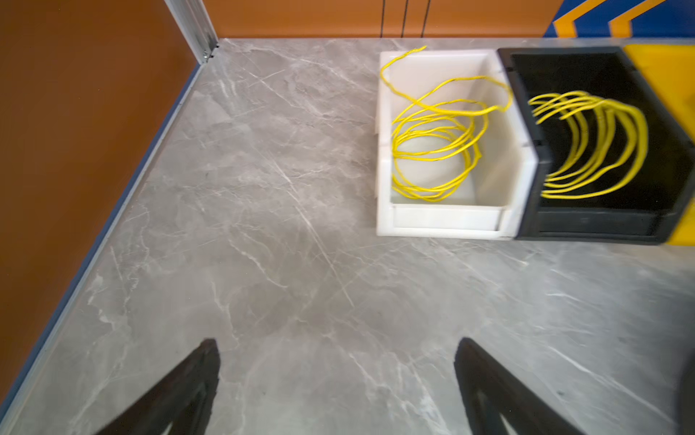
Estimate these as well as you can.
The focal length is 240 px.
(1) In image terms, is the white bin @ (481, 212) left of the end effector?
A. No
B. Yes
Solution: A
(2) In image terms, is the black bin @ (619, 216) left of the end effector?
A. Yes
B. No
Solution: B
(3) Project the fingertip-to-white bin @ (481, 212) vector onto the approach axis: how long is it?
A. 68 mm
B. 37 mm
C. 126 mm
D. 20 mm
Solution: C
(4) how far away is the black bin @ (619, 216) from the camera in this shot
A. 138 mm
B. 430 mm
C. 201 mm
D. 294 mm
Solution: C
